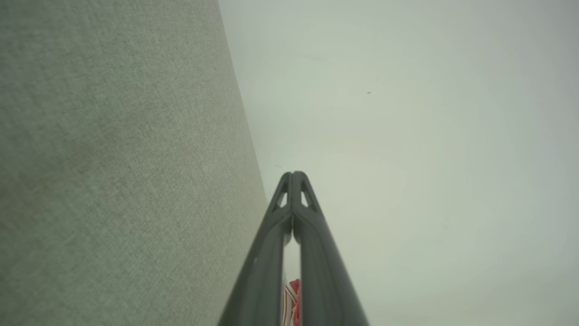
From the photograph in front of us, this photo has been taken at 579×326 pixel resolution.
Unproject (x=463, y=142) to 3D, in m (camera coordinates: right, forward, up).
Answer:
(0.429, 0.531, 0.074)

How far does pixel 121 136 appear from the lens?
0.146 meters

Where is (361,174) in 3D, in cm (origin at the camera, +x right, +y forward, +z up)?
(19.9, 61.5, -0.3)

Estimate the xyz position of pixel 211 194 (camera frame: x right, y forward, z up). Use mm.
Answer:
(-96, 268, -26)

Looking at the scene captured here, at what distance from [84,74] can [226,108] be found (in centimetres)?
22.4

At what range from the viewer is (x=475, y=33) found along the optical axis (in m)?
0.429

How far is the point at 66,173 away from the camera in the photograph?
0.368 ft

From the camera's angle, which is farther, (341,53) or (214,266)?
(341,53)

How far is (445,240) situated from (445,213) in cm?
10.2

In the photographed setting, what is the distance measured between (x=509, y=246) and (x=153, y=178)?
0.943 metres

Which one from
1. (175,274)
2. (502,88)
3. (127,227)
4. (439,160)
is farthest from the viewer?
(439,160)

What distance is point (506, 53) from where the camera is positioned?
0.427 metres

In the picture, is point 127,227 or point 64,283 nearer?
point 64,283

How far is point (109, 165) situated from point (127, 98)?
0.166 ft

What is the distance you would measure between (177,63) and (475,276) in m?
1.003

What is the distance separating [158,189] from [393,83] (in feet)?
1.692

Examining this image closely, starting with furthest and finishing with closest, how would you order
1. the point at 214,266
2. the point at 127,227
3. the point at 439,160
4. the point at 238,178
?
the point at 439,160 > the point at 238,178 > the point at 214,266 > the point at 127,227

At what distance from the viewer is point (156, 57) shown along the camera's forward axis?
183 mm

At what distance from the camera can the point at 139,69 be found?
0.163m

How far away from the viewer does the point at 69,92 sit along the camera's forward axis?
0.115 m

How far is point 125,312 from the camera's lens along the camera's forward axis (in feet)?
0.462

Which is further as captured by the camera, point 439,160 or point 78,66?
point 439,160

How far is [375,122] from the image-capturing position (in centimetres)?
54.3
